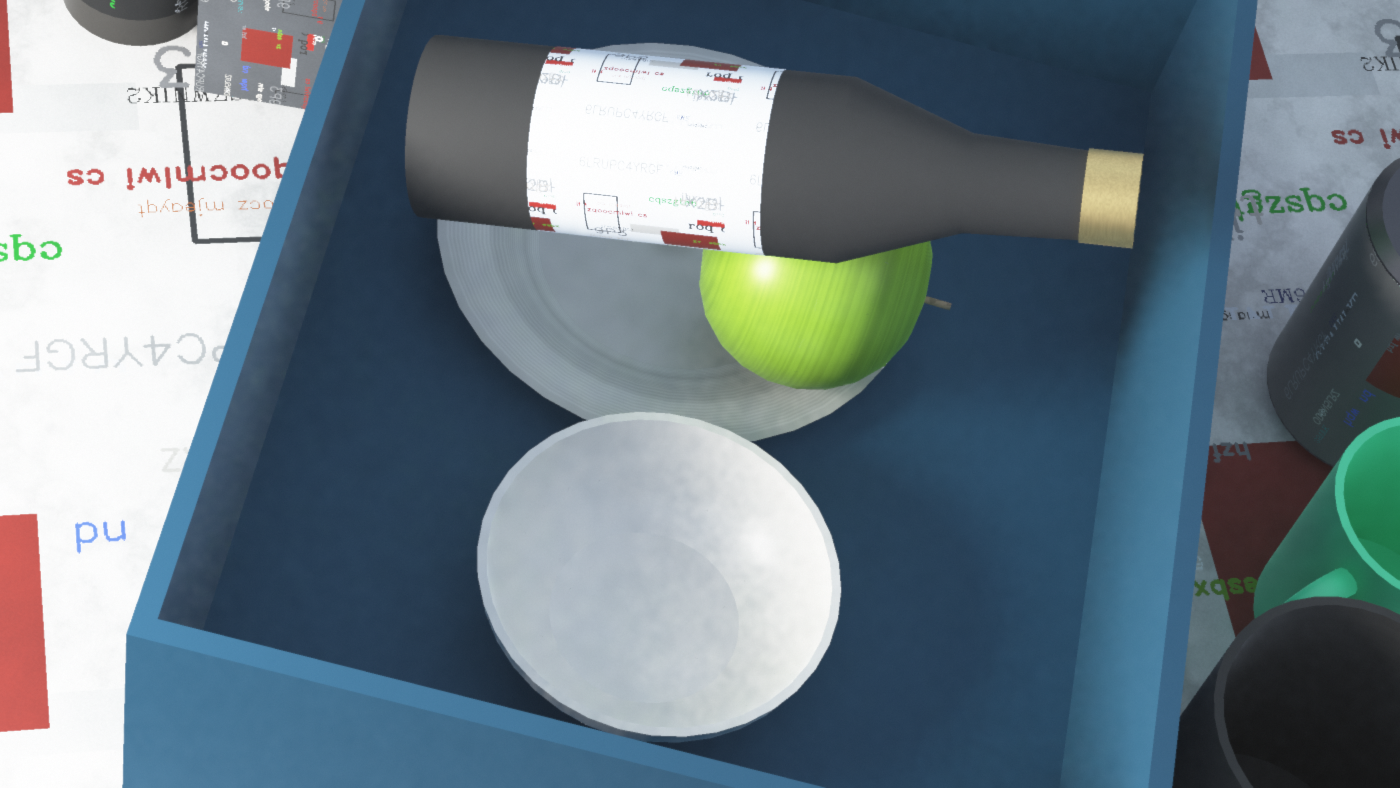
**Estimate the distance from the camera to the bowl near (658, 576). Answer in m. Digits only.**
0.992

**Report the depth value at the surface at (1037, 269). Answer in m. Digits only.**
1.094

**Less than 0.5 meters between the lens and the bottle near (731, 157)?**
Nope

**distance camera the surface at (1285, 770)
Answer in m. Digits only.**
0.998

